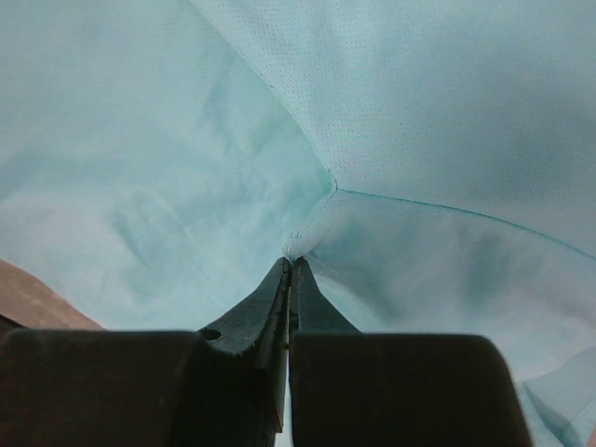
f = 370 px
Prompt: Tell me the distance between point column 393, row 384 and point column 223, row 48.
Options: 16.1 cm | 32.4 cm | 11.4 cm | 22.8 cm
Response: 16.1 cm

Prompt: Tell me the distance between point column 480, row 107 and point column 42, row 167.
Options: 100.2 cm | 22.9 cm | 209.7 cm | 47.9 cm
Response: 22.9 cm

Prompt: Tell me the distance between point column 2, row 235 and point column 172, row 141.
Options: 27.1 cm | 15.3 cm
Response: 15.3 cm

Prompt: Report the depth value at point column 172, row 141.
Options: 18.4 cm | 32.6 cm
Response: 18.4 cm

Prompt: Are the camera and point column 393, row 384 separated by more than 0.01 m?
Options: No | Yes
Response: Yes

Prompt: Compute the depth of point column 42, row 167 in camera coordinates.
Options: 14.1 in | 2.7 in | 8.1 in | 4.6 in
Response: 8.1 in

